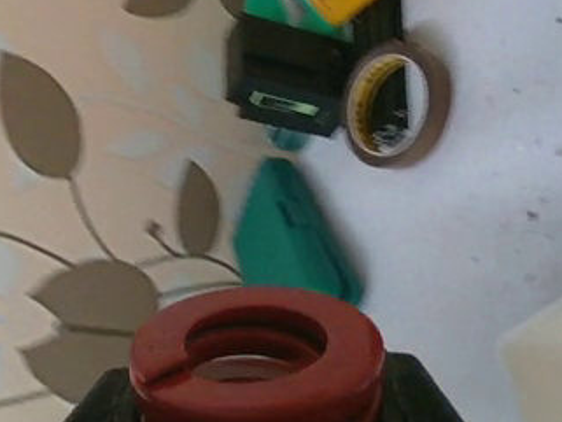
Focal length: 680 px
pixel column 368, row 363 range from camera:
8.7 centimeters
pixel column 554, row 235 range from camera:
40.6 centimeters
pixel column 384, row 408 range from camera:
8.3 centimeters
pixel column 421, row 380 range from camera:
8.5 centimeters
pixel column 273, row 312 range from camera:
10.3 centimeters
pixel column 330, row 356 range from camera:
8.9 centimeters
